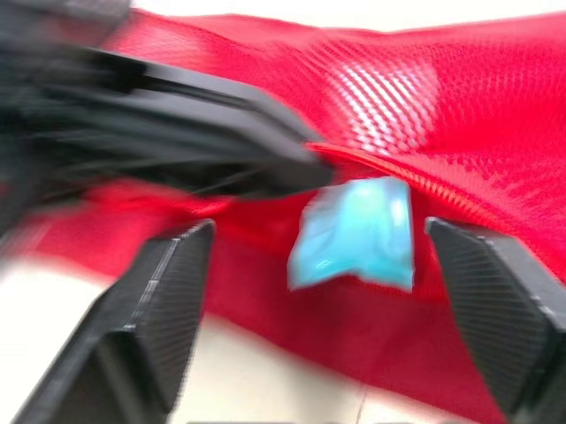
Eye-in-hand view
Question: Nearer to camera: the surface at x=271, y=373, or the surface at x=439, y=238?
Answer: the surface at x=439, y=238

